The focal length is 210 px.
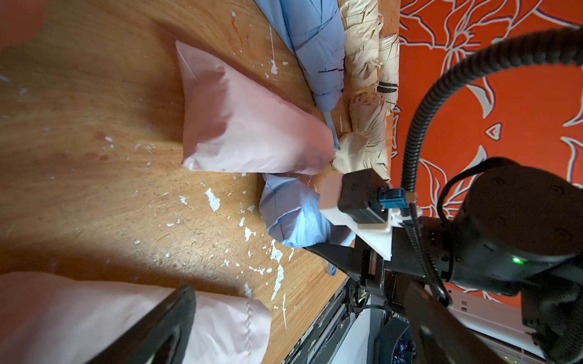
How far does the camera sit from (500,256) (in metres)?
0.14

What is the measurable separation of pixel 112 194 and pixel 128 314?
2.51 inches

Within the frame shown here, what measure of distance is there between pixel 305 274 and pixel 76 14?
0.32 meters

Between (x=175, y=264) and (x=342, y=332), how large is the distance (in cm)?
43.4

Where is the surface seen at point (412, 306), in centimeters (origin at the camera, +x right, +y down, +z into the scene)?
(5.1, 4.9, 9.0)

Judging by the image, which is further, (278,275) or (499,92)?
(499,92)

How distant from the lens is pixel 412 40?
2.136ft

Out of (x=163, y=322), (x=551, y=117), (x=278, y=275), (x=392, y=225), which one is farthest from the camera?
(x=551, y=117)

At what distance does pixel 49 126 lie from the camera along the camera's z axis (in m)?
0.11

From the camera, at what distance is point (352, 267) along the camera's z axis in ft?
0.69

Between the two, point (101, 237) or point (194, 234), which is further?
point (194, 234)

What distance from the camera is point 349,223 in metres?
0.17

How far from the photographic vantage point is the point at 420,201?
711 mm

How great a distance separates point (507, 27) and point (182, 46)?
798mm

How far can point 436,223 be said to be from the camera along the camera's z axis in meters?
0.21

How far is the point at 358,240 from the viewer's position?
22.1cm

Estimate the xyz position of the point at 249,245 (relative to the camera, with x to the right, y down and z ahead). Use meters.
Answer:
(-0.042, 0.060, 0.222)

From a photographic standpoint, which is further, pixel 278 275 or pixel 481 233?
pixel 278 275

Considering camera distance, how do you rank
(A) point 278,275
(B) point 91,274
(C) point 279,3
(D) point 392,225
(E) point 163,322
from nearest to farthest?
1. (E) point 163,322
2. (B) point 91,274
3. (D) point 392,225
4. (C) point 279,3
5. (A) point 278,275

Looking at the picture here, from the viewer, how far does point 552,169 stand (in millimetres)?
511

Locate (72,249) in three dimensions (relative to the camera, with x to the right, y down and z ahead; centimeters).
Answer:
(-11.7, 3.4, 12.0)

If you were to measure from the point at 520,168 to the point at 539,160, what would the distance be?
61.8 cm

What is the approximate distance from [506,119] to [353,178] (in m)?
0.68
